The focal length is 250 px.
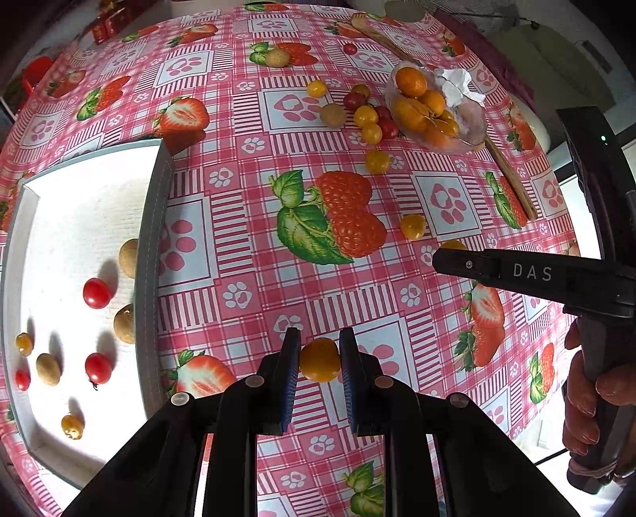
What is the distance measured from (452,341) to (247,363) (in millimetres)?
169

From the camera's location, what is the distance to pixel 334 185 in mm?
193

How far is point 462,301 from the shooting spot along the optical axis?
19.9 cm

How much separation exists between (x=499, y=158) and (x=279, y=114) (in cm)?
29.8

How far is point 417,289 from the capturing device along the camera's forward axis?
18.9 centimetres

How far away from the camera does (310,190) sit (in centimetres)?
18.7

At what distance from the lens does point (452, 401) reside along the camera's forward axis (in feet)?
0.208

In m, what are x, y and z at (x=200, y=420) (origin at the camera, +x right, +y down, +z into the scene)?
(-0.040, 0.049, 0.063)

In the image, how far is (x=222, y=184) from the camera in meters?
0.173

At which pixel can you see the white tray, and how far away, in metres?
[153, 247], 0.137 metres

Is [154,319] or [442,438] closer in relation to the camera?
[442,438]

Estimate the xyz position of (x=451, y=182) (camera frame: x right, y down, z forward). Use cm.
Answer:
(14.0, -9.5, 22.4)

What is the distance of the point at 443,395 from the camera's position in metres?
0.178

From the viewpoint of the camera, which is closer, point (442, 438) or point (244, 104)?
point (442, 438)

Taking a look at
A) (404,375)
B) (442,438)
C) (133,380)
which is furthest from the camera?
(404,375)

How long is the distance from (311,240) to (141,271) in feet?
0.391

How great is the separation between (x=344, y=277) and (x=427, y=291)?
74 mm

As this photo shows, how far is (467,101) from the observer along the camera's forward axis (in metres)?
0.214
